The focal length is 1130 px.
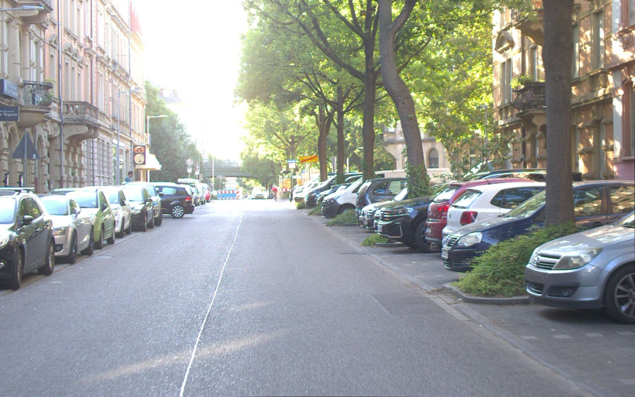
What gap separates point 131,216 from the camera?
32.8 m

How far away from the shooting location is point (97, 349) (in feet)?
35.2

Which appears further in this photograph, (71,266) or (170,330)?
(71,266)

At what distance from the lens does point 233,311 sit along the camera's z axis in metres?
13.7

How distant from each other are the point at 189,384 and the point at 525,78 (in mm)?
40186

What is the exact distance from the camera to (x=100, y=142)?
205 ft

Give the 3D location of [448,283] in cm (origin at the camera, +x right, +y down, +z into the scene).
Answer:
(202, 134, 1713)

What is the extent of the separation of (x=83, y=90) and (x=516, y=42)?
21.3 m

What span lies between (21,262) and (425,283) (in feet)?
19.9

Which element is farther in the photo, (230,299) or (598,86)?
(598,86)

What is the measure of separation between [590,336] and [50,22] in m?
36.5

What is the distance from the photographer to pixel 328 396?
823cm

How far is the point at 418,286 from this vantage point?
55.8ft

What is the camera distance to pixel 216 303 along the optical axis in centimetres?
1448

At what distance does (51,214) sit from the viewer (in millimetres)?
19690

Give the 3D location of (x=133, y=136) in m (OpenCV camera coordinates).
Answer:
(-12.38, -3.94, 77.04)

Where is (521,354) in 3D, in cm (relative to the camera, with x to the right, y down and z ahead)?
(187, 145, 1031)

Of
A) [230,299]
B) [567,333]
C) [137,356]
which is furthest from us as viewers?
[230,299]

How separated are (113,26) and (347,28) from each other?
28342 mm

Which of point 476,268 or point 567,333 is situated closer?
point 567,333

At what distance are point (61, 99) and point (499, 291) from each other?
32.4 m

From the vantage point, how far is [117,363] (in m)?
9.76

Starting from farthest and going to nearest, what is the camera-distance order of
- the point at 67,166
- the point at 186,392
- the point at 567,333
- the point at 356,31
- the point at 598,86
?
the point at 67,166 > the point at 356,31 > the point at 598,86 > the point at 567,333 > the point at 186,392
